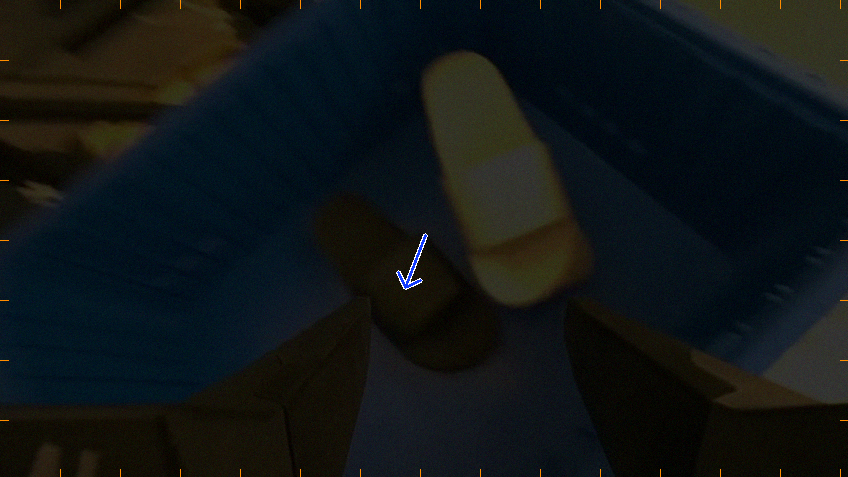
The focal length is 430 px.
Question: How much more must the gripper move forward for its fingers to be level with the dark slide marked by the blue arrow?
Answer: The dark slide marked by the blue arrow is 31.3 centimeters ahead.

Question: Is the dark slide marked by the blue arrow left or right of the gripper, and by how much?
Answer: That's 2.9 centimeters left.

